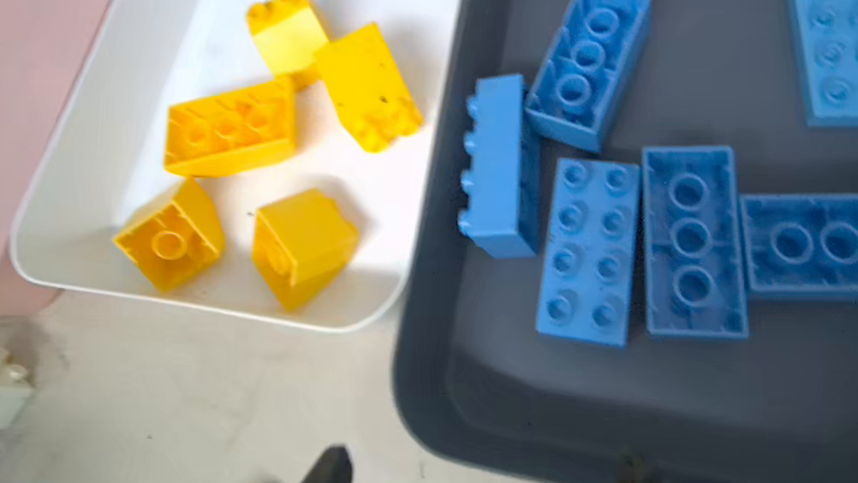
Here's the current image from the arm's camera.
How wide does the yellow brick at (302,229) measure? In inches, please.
1.7
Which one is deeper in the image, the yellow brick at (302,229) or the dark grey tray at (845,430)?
yellow brick
